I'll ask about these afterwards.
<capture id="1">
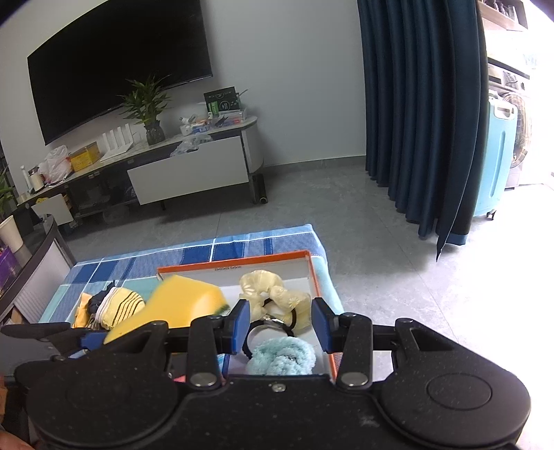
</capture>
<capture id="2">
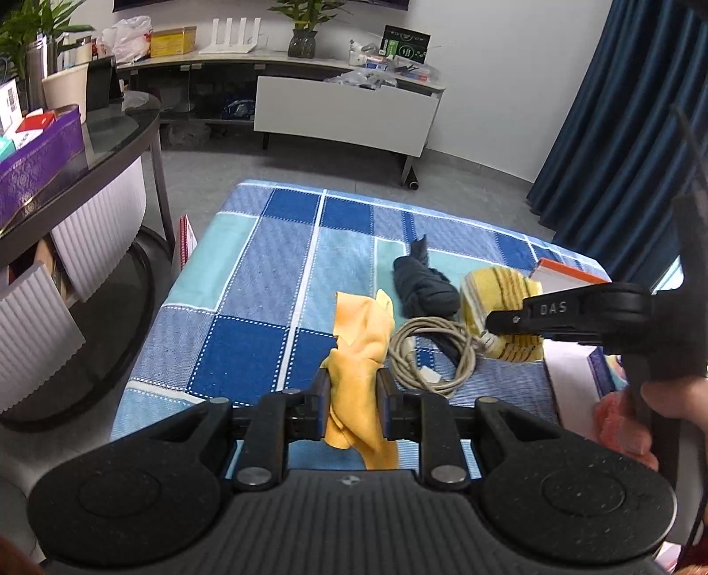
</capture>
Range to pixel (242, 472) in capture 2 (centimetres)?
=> Approximately 6.0 centimeters.
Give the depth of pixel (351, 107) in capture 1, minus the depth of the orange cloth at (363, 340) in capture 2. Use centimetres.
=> 128.5 centimeters.
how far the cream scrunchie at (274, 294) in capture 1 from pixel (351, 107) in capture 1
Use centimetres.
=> Approximately 154.0 centimeters.
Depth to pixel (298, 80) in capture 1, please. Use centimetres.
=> Approximately 133.2 centimeters.
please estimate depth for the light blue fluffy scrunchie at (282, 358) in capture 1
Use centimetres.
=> Approximately 21.1 centimeters.
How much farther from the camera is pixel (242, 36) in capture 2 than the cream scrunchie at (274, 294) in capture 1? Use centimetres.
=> 72.0 centimeters.
